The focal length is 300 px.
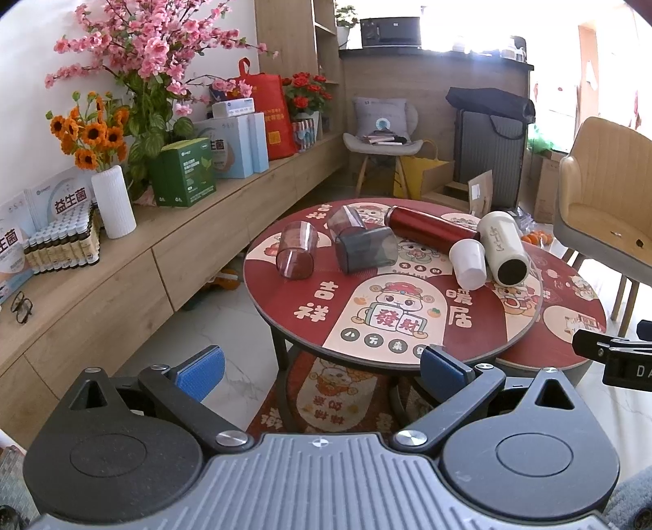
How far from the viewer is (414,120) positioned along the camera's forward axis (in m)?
1.763

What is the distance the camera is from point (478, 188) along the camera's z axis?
1443 mm

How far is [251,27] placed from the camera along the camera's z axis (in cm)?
135.2

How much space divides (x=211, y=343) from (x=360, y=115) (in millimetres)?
1604

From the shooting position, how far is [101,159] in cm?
64.7

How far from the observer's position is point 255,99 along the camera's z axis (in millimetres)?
1134

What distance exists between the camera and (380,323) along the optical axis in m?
0.414

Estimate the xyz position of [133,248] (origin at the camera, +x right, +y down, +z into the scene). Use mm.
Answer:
(-485, -71, 674)

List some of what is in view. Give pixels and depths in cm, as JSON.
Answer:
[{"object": "translucent reddish-brown tumbler", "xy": [296, 256], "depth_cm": 49.0}]

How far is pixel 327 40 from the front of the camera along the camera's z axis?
64.72 inches

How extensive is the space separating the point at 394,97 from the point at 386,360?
2.062 m

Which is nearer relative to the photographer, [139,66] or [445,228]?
[445,228]

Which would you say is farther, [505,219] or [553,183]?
[553,183]

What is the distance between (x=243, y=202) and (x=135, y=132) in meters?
0.480

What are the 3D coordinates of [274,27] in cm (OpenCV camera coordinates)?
(-28.8, -150.2, 136.5)

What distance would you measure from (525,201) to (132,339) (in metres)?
2.365

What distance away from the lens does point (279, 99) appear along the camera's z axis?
3.955 feet

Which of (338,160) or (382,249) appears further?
(338,160)
